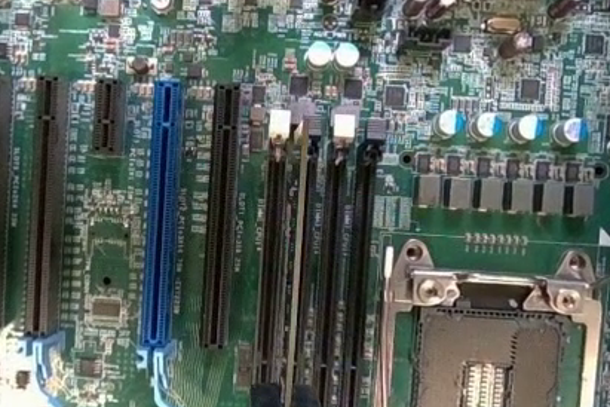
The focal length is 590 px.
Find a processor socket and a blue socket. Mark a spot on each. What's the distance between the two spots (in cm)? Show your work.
Processor socket: pixel (489, 378), depth ≈ 20.1 cm
Blue socket: pixel (162, 216), depth ≈ 19.7 cm
Offset in the image plane ≈ 12.6 cm
Depth offset = 20.1 - 19.7 = 0.4 cm
Straight-line distance = √(offset in the image plane² + depth offset²) = √(12.6² + 0.4²) = 12.6 cm
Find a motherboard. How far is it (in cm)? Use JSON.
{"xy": [106, 277], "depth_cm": 20.5}
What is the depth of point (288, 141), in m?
0.20
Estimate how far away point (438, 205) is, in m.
0.20
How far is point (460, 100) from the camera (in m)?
0.20
